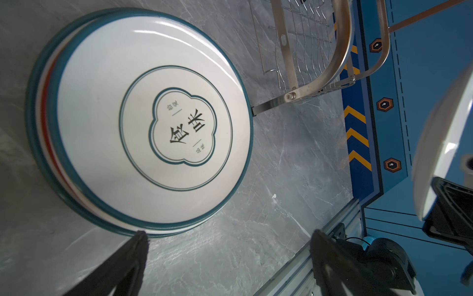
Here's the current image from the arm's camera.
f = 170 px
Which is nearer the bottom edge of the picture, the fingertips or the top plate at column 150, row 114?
The fingertips
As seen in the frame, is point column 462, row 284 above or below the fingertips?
Below
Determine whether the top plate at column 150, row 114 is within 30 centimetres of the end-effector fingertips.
Yes
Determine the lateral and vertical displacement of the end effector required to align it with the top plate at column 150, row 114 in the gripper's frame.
Left: 7.2 centimetres, then up: 4.4 centimetres
